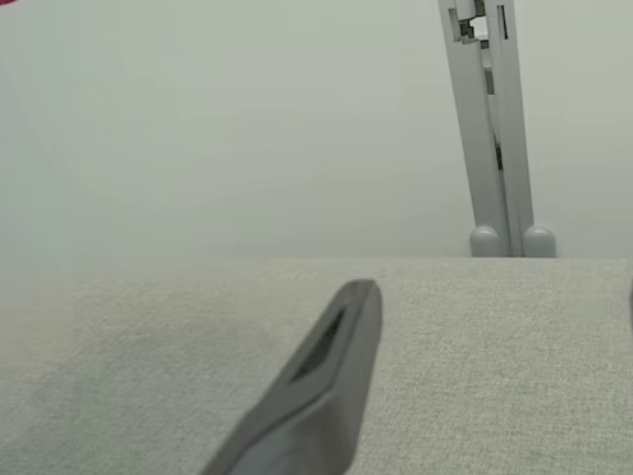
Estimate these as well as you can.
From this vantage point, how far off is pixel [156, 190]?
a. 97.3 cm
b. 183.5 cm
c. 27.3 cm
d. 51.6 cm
a.
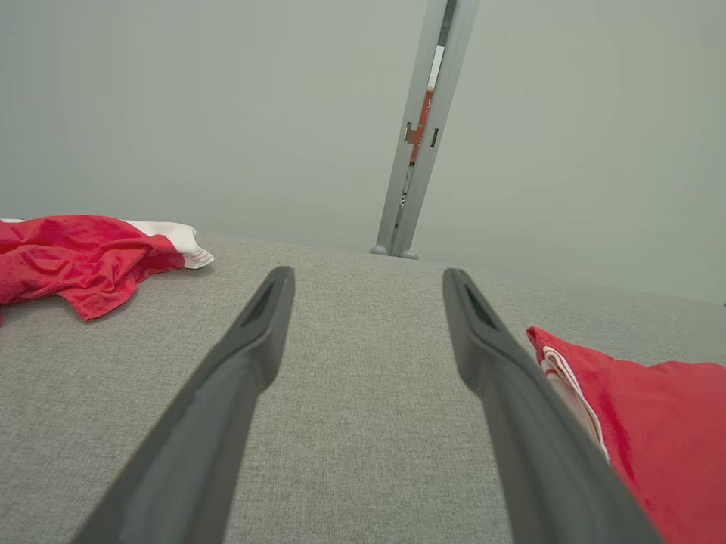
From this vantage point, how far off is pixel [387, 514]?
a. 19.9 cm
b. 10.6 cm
a.
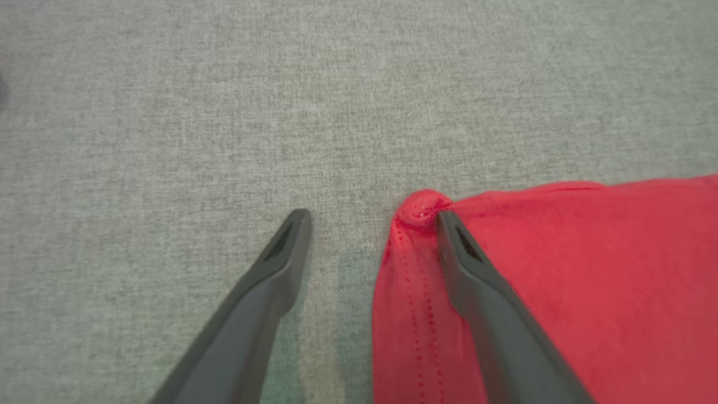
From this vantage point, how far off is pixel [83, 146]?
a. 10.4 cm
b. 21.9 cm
a.
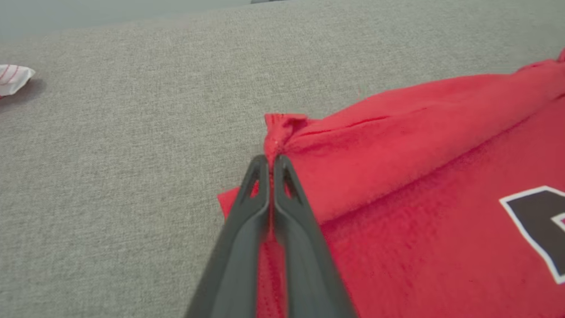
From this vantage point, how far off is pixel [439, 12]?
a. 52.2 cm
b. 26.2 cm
b.
